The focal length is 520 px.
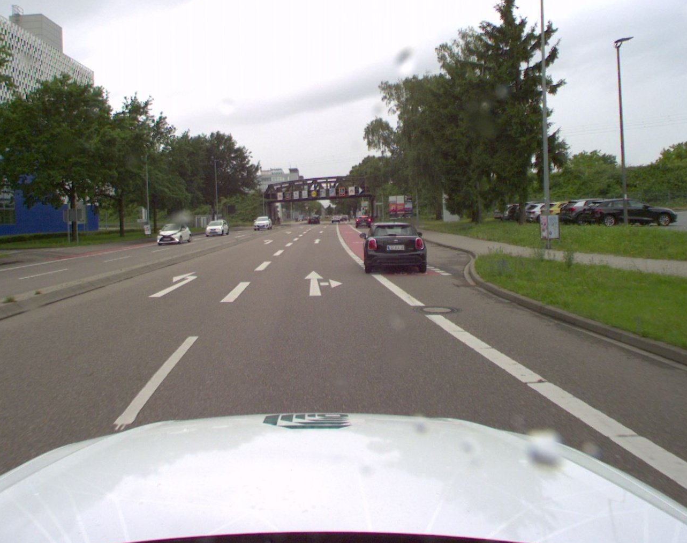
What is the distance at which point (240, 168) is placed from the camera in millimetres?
77568

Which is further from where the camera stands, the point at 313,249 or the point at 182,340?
the point at 313,249

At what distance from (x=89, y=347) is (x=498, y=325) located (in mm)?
5401

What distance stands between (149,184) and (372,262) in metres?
42.9

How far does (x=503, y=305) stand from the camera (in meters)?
9.16

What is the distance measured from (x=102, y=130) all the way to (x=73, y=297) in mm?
32416

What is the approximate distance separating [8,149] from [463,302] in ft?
137

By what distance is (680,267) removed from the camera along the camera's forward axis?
12.8 meters

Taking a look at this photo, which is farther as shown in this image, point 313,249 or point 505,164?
point 505,164

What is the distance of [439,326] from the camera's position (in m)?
7.48

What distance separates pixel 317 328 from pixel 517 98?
25.5 m

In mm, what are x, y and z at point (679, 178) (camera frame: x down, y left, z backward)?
(-11035, -39192, -64040)

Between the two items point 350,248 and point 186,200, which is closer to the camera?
point 350,248

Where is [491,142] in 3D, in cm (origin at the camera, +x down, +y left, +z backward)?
(-706, -802, -2879)

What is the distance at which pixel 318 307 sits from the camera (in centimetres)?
897

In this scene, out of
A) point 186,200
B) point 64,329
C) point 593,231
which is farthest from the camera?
point 186,200

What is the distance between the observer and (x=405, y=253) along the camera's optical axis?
13.7 metres

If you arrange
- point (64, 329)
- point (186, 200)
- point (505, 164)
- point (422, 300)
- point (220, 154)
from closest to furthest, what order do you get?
point (64, 329)
point (422, 300)
point (505, 164)
point (186, 200)
point (220, 154)

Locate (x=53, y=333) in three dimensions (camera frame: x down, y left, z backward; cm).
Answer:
(82, 397, -688)

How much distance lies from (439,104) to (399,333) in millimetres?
33206

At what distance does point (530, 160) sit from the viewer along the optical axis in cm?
2756

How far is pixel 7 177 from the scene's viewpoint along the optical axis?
38521mm

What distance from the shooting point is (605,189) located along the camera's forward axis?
67.3 meters
